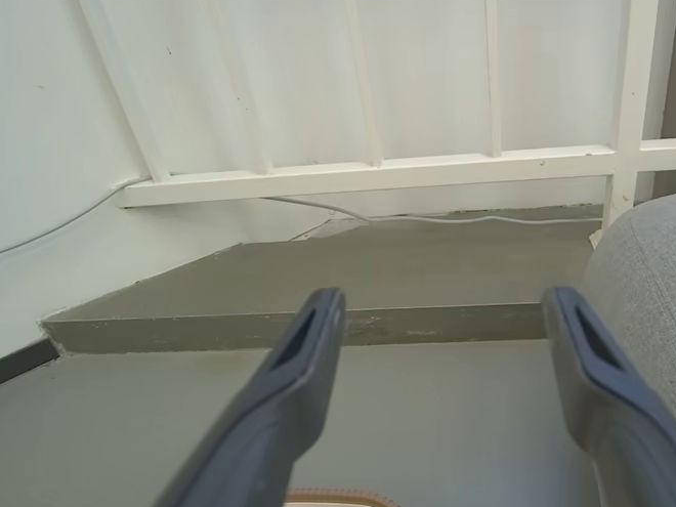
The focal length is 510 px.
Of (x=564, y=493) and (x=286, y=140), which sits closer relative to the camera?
(x=564, y=493)

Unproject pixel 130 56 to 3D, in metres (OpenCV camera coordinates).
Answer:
(-0.341, -0.328, 0.902)

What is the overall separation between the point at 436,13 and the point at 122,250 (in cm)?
74.0

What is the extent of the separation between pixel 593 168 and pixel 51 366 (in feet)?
3.326

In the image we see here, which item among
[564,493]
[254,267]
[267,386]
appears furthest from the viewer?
[254,267]

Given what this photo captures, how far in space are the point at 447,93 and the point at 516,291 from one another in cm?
45.1

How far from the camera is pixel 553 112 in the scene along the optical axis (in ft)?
3.150

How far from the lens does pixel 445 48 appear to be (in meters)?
0.959

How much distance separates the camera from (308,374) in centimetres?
8.8

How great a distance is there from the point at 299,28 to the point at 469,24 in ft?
1.074

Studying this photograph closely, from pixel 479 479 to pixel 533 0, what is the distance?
0.815 m

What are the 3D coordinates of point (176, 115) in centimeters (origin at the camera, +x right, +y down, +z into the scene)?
(-28.8, -25.1, 97.5)

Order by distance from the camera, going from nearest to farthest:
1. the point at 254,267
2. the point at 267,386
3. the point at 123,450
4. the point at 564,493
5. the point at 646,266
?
the point at 267,386 → the point at 646,266 → the point at 564,493 → the point at 123,450 → the point at 254,267

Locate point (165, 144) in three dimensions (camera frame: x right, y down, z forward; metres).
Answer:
(-0.309, -0.197, 0.979)

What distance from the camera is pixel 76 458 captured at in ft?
2.570

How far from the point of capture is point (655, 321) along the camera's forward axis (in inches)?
13.37

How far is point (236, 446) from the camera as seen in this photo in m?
0.076

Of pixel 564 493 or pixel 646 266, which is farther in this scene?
pixel 564 493

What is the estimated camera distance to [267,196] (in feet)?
2.984

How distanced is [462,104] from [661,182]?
0.417 metres

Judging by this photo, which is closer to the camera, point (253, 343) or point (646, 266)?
point (646, 266)

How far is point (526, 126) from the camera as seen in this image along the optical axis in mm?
988

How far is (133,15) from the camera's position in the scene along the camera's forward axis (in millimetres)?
885
